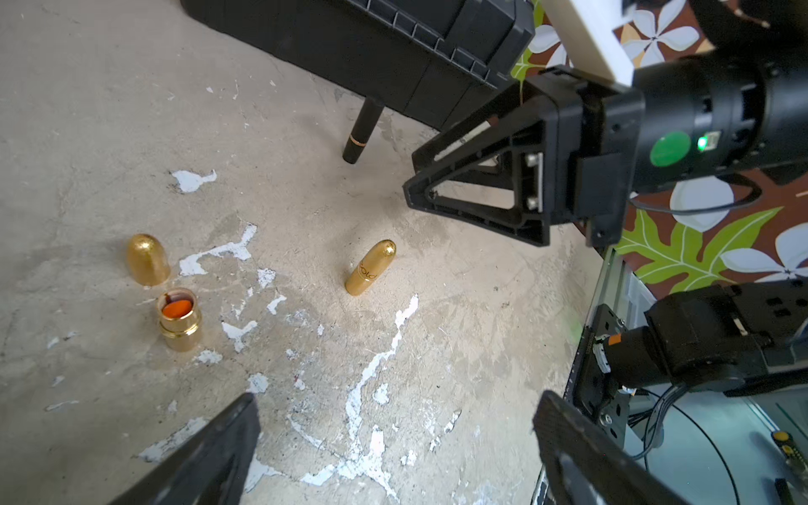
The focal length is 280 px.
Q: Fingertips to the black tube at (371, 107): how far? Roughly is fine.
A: 0.26 metres
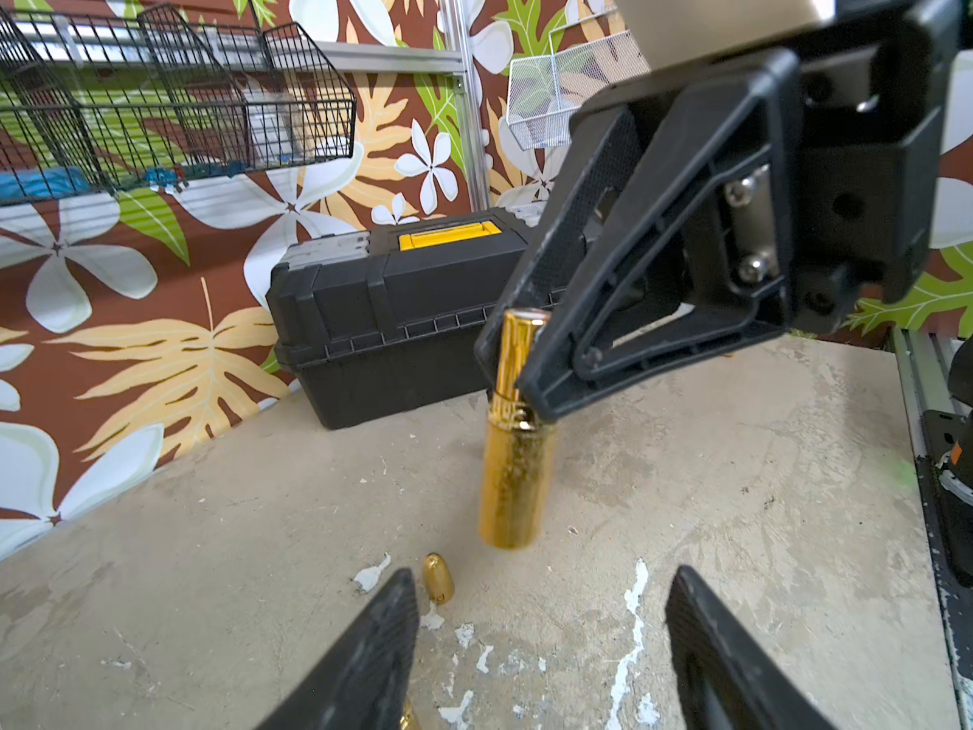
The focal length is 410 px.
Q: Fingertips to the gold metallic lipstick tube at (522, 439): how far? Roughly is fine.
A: 0.03 metres
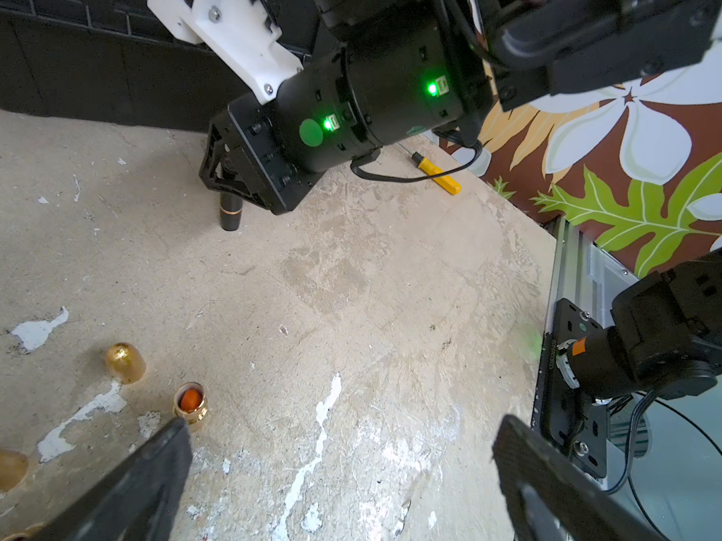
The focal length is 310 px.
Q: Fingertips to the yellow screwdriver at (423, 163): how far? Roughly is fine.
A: 0.45 metres
